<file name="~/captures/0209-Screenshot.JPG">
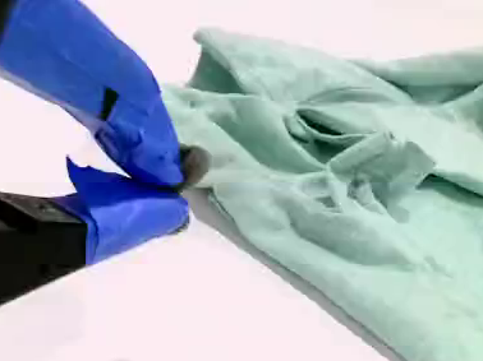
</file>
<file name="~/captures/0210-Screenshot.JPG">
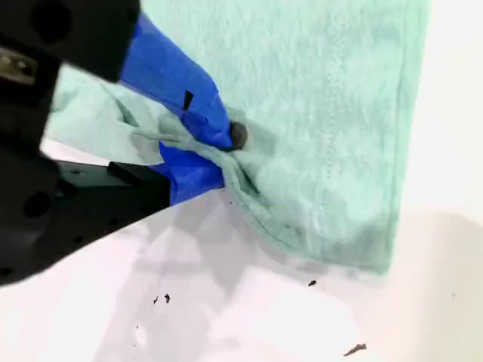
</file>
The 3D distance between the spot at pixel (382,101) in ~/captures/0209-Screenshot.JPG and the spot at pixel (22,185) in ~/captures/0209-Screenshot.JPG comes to 15.3cm.
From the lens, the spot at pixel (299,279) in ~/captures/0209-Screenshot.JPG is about 16.8cm away.
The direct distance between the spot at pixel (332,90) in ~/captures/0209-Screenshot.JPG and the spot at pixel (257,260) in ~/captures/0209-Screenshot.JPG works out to 9.5cm.
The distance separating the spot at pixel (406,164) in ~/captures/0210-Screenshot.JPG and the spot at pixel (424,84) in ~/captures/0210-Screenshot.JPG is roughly 2.6cm.
